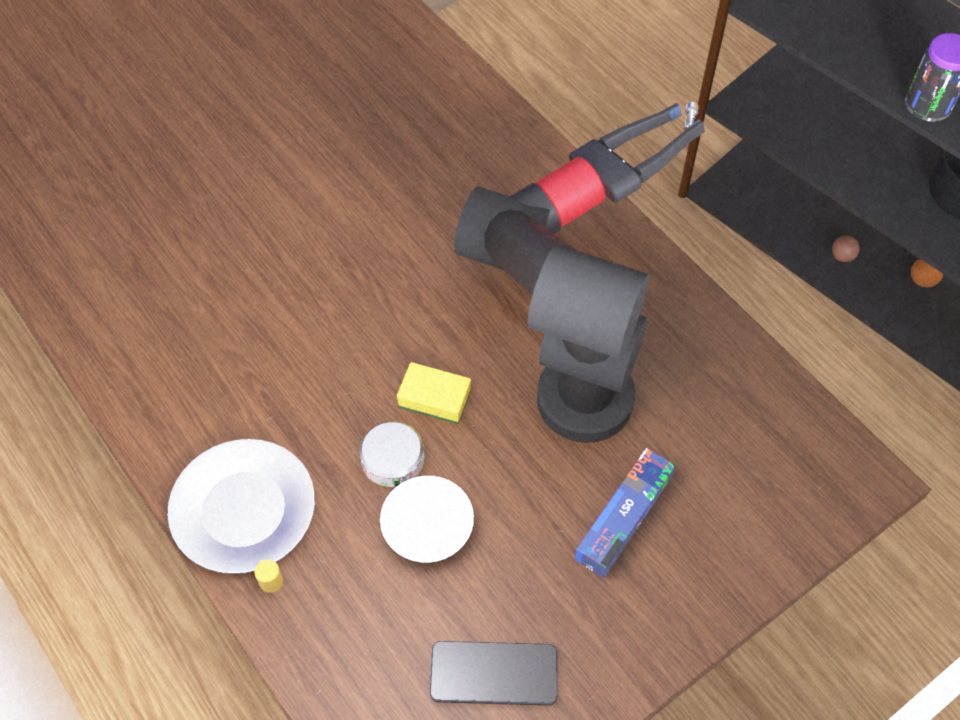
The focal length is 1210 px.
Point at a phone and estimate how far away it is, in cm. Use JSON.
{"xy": [494, 673], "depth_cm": 146.8}
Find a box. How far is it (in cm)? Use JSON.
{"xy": [624, 513], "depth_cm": 154.6}
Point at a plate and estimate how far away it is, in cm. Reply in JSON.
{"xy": [240, 505], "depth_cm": 158.9}
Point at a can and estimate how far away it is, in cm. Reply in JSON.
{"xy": [391, 453], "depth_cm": 159.3}
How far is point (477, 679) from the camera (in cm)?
146.4
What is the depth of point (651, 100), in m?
2.886
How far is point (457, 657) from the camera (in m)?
1.478
